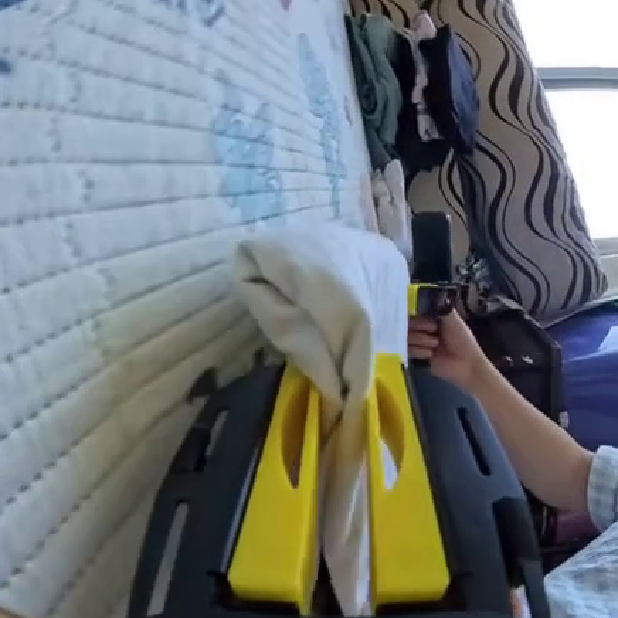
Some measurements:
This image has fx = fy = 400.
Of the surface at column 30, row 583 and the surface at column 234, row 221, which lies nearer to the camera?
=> The surface at column 30, row 583, it seems.
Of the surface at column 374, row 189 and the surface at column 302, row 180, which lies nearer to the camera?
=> The surface at column 302, row 180, it seems.
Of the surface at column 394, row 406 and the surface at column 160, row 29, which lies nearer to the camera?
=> The surface at column 394, row 406, it seems.
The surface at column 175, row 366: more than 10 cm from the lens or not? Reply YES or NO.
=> YES
